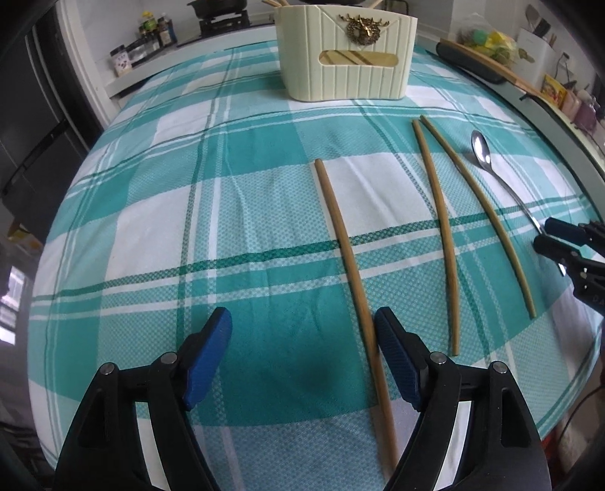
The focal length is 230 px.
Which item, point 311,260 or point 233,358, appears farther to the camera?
point 311,260

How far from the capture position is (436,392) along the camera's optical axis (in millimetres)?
54

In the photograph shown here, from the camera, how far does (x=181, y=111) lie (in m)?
0.256

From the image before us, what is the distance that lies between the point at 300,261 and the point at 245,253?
3.4 cm

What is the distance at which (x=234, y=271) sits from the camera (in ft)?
0.440

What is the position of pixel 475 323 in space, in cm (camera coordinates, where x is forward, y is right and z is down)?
(10.7, 10.5, 4.4)

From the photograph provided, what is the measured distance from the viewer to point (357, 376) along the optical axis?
101mm

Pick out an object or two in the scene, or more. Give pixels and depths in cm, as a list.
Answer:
- cream utensil holder (346,52): 18.2 cm
- spoon (482,150): 17.3 cm

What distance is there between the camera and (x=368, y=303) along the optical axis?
0.120 metres

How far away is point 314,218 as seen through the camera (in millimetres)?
150

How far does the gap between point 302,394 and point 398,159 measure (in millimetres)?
186

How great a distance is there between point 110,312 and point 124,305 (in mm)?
16

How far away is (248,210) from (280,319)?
78 millimetres

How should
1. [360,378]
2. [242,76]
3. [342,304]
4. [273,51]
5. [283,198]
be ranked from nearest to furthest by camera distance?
[360,378] → [342,304] → [283,198] → [242,76] → [273,51]

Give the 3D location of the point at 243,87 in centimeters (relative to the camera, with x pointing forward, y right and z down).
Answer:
(27.6, -8.4, -24.1)

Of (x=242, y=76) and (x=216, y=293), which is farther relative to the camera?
(x=242, y=76)

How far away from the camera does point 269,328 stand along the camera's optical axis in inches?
4.61

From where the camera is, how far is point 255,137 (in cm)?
20.0
